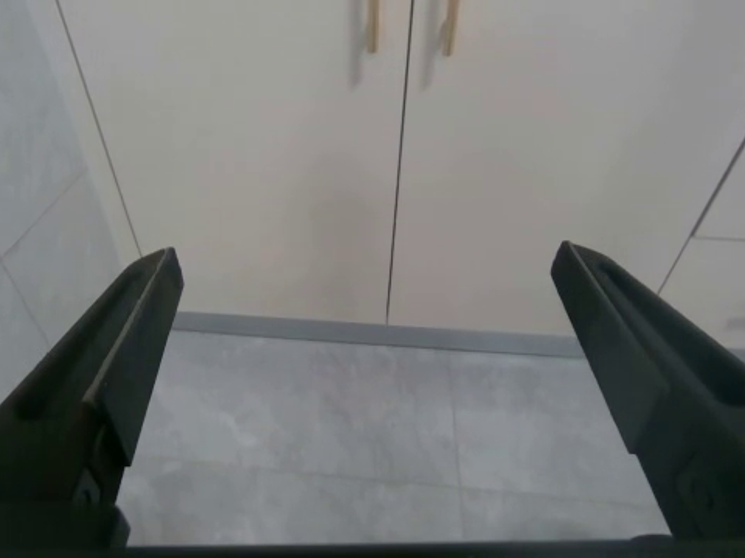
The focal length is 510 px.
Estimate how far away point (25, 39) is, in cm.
56.8
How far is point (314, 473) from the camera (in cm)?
82.0
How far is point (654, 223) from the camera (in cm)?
69.5
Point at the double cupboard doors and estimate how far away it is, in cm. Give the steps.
Position in the image: (287, 171)
Edge pixels: (114, 167), (725, 167)
Span in pixels = 725 − 114 = 611 px
Real span ≈ 79.8 cm
Depth = focal length × real span ÷ span in pixels = 510 × 79.8 ÷ 611 = 66.6 cm
